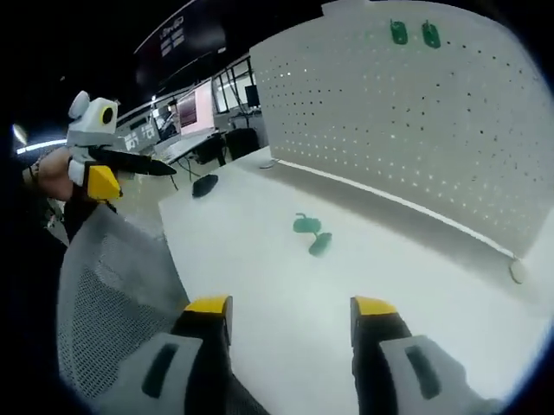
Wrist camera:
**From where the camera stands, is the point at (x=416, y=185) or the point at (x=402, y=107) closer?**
point at (x=402, y=107)

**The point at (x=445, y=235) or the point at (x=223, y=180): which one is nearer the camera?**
point at (x=445, y=235)

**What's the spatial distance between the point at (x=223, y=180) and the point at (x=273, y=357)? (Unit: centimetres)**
48.3

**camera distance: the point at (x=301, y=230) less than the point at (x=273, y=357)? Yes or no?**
No.

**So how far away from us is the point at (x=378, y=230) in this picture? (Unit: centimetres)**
26.9

